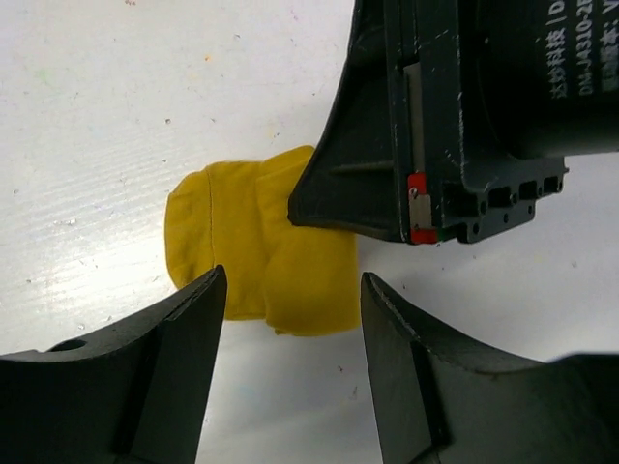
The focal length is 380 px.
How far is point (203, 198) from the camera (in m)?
0.20
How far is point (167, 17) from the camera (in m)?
0.22
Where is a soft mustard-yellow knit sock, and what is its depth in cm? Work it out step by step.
Location: (291, 275)
Opposite edges: (243, 162), (276, 331)
Apparent span = √((276 − 243)² + (331 − 162)²) = 172 px
Physical span ≈ 8.9 cm
Depth = focal length × physical span / apparent span = 380 × 8.9 / 172 = 19.7 cm
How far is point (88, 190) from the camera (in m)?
0.20
